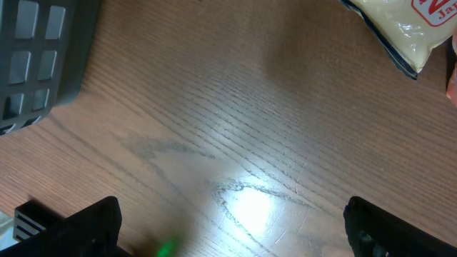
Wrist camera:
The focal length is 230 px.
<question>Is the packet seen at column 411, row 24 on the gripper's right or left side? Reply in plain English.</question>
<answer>I'd say right.</answer>
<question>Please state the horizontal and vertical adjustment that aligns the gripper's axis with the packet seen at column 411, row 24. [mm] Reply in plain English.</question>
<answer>Move 105mm right and 68mm up.</answer>
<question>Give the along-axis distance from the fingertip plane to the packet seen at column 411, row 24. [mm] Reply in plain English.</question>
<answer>Roughly 74mm ahead of the tips.</answer>
